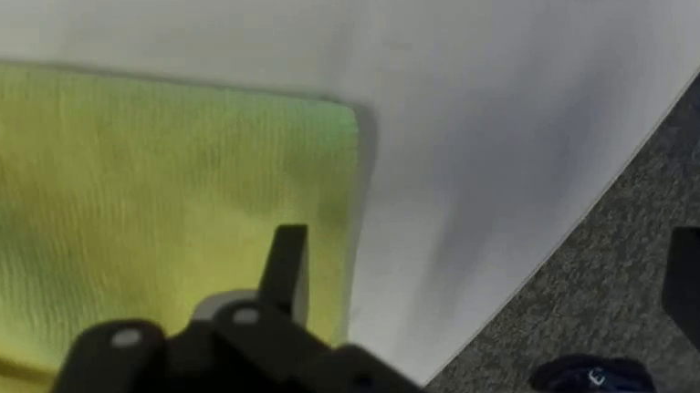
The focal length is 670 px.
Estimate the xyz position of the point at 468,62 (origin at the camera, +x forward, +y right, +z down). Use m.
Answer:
(0.187, 0.034, -0.038)

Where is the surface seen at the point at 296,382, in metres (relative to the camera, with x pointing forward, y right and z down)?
(0.094, -0.007, 0.025)

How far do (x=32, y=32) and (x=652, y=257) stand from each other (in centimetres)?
121.5

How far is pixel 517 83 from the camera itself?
19.3 cm

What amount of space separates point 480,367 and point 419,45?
1.167 meters

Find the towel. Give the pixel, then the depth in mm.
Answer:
(32, 198), 172 mm

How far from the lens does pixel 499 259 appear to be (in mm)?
225

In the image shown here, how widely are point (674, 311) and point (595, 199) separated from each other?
0.208 ft

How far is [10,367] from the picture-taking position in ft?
0.616

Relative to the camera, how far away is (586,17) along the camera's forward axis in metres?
0.187

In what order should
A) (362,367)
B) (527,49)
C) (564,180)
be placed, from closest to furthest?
(362,367) → (527,49) → (564,180)

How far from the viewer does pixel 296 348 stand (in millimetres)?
107

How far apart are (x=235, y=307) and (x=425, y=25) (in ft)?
0.323

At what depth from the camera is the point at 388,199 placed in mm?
205

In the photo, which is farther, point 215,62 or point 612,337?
point 612,337

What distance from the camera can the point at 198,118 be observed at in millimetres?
174

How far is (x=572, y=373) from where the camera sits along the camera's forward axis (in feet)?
4.243

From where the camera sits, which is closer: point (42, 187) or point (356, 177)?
point (42, 187)
